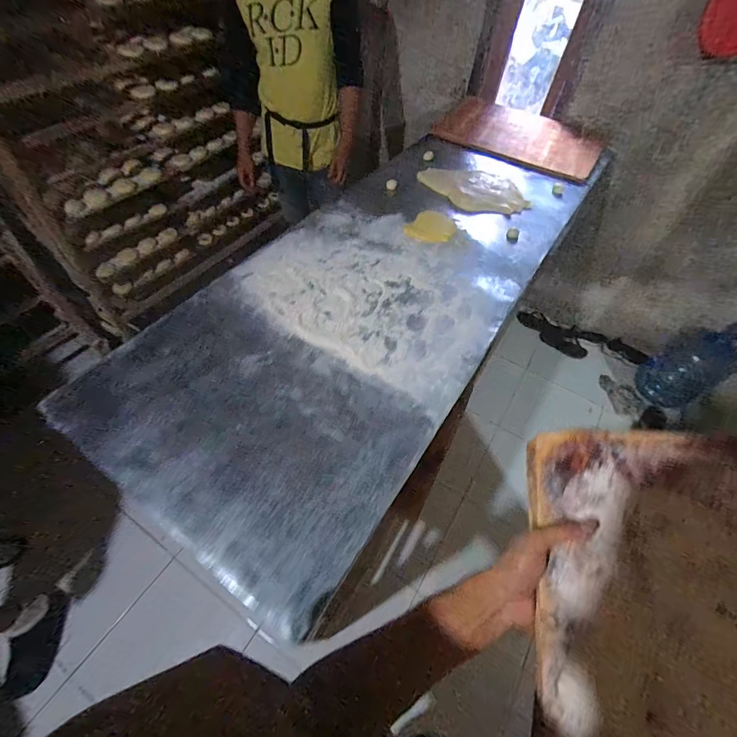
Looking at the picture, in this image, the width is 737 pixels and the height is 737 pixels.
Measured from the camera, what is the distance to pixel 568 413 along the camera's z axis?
195.9cm

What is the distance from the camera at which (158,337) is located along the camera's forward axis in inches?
28.51

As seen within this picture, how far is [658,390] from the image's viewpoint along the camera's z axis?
1711 mm

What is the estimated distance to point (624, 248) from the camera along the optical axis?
171.1 centimetres

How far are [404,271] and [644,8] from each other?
1.422 metres

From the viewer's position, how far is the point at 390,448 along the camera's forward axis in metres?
0.657

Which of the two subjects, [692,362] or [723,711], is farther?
[692,362]

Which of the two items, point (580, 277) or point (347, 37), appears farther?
point (580, 277)

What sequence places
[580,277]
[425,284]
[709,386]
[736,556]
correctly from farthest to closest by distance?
[580,277], [709,386], [425,284], [736,556]

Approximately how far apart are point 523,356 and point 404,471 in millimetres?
1658

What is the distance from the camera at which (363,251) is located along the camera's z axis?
975mm

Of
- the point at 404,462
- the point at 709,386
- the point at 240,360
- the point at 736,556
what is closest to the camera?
the point at 736,556

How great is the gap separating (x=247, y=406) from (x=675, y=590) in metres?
0.635

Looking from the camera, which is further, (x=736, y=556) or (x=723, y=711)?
(x=736, y=556)

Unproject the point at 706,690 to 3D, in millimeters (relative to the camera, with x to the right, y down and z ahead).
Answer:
(279, 266, 301)

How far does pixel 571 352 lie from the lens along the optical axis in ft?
6.401

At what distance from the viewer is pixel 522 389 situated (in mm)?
2082

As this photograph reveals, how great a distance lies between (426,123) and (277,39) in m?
0.606

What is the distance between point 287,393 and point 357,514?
0.863ft

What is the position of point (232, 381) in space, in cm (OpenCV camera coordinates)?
(-26.3, 2.5, 70.8)

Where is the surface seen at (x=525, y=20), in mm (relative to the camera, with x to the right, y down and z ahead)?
(671, -1484, 1559)

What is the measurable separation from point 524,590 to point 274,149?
1.677 metres

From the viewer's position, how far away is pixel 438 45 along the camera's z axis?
1.559 m
